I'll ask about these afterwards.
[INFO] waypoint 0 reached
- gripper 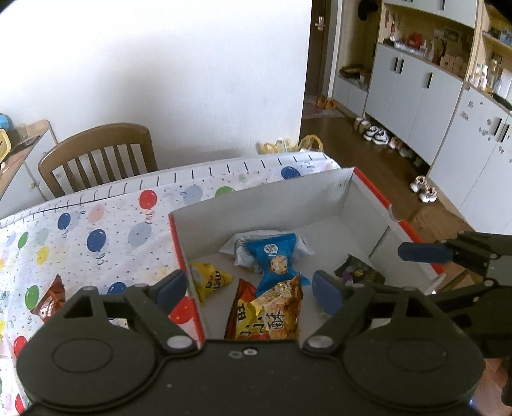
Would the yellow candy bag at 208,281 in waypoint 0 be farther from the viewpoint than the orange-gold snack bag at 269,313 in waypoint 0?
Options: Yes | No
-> Yes
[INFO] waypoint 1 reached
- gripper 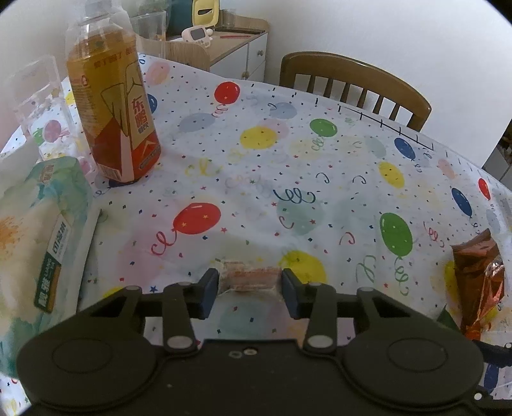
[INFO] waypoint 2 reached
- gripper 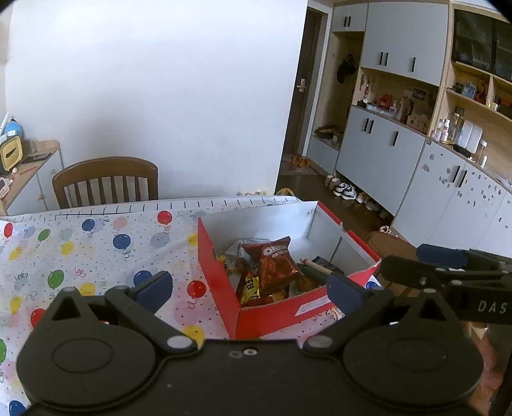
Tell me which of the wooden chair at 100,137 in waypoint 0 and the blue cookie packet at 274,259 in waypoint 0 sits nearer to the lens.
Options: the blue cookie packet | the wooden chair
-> the blue cookie packet
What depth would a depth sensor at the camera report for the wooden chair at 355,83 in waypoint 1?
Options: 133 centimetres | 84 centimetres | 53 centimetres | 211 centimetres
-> 53 centimetres
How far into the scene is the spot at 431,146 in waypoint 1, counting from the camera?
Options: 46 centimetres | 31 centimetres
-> 31 centimetres
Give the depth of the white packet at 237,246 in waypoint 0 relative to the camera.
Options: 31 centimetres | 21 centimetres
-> 31 centimetres
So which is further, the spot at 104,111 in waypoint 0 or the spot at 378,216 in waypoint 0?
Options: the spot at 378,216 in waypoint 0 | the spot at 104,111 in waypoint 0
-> the spot at 104,111 in waypoint 0
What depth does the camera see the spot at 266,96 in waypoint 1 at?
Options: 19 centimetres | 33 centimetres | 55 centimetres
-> 33 centimetres
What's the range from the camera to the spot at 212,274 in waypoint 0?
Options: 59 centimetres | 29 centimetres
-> 29 centimetres
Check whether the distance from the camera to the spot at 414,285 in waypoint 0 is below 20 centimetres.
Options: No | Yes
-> No
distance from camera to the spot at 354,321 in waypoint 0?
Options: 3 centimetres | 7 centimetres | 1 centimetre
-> 7 centimetres
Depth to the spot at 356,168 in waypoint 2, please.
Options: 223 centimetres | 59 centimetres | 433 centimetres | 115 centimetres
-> 223 centimetres
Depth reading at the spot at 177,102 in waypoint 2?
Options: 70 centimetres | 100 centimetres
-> 100 centimetres
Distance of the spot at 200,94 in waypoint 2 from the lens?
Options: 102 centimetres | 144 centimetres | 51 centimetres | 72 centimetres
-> 102 centimetres
